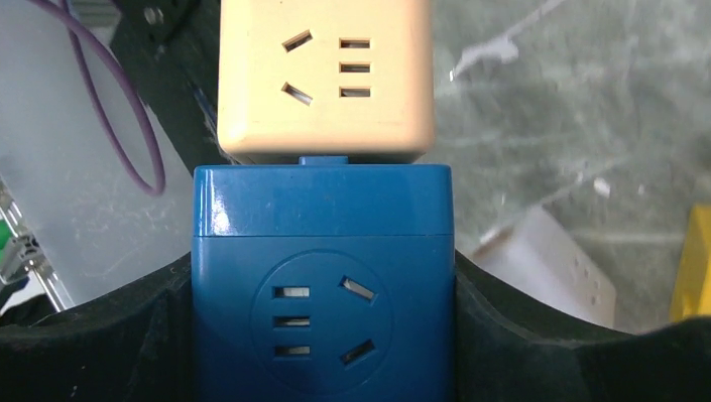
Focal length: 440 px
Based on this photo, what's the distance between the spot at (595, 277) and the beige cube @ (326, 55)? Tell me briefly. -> It's about 17.2 cm.
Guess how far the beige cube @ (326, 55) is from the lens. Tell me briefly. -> The camera is 9.9 cm from the beige cube @ (326, 55).
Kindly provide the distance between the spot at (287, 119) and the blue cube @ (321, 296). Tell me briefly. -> That's roughly 4.0 cm.
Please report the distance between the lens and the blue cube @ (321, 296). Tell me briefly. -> I'd estimate 9.4 cm.
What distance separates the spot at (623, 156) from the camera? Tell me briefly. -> 19.7 cm or so.
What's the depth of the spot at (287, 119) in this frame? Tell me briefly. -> Roughly 9.9 cm.
